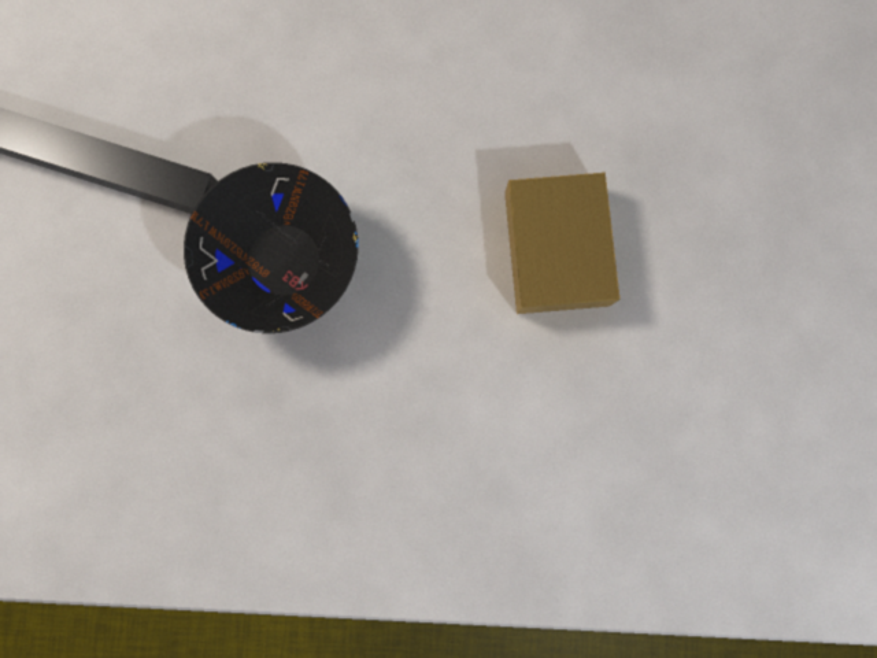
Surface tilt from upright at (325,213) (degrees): 37°
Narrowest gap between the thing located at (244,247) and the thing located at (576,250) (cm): 9 cm
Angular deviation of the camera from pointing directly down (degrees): 7°
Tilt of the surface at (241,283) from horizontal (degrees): 53°
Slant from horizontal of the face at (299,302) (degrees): 53°
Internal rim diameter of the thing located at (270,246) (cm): 9 cm
